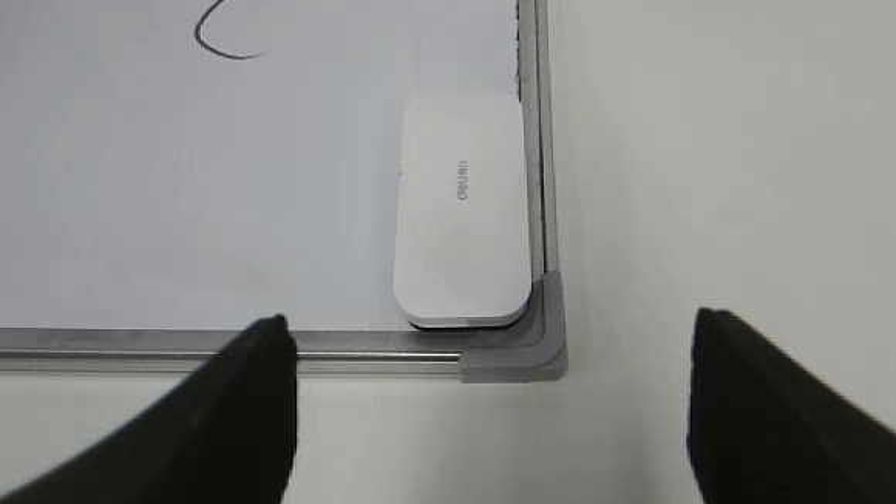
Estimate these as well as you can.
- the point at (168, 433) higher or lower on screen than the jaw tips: lower
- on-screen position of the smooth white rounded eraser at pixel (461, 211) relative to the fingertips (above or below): above
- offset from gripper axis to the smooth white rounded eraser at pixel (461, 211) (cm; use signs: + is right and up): (-1.0, -7.1)
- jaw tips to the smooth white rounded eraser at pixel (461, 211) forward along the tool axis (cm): 21.4
